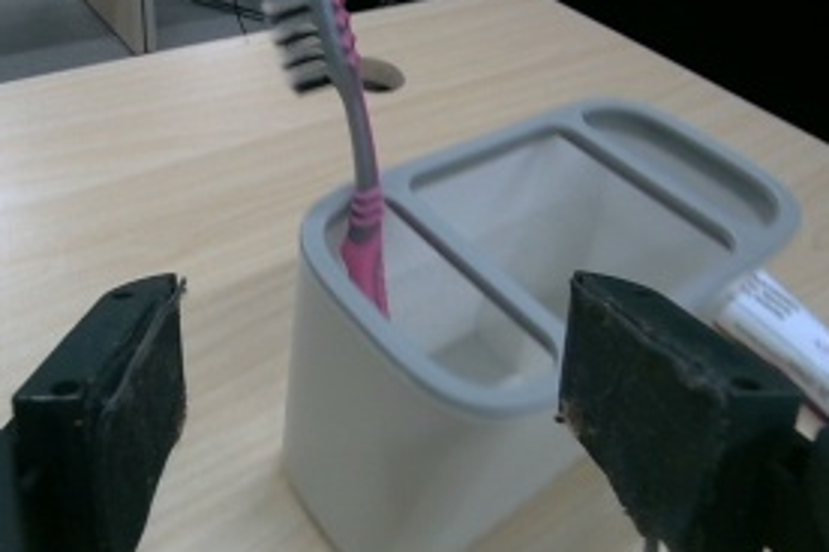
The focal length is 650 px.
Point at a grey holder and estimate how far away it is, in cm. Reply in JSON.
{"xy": [394, 466], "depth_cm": 16.0}
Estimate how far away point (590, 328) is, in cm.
9.2
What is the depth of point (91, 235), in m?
0.310
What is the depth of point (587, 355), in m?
0.093
